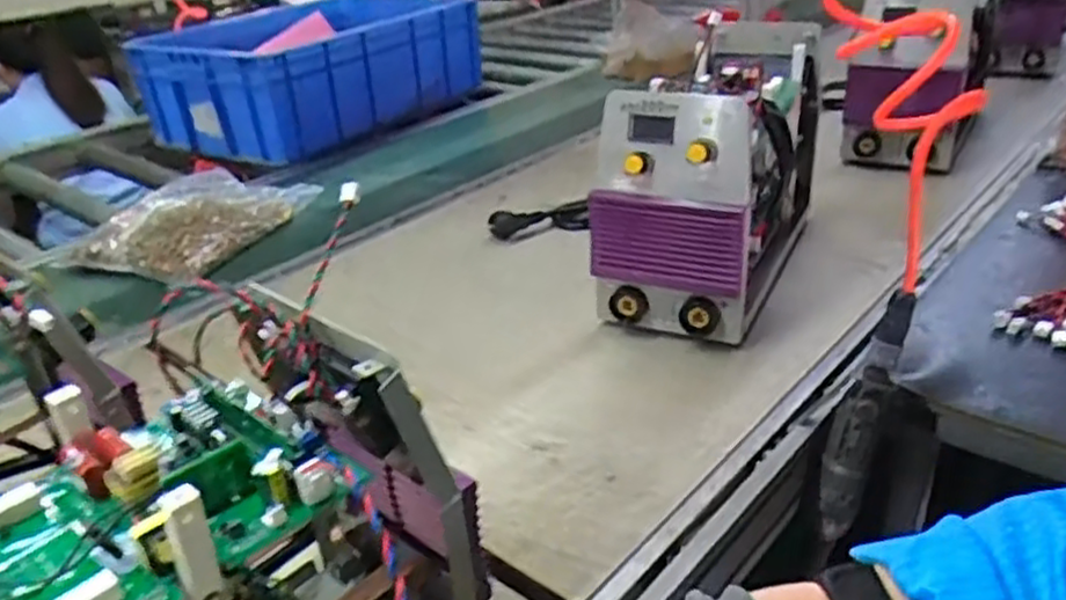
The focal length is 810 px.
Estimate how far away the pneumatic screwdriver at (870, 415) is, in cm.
66.3
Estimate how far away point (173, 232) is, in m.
1.110
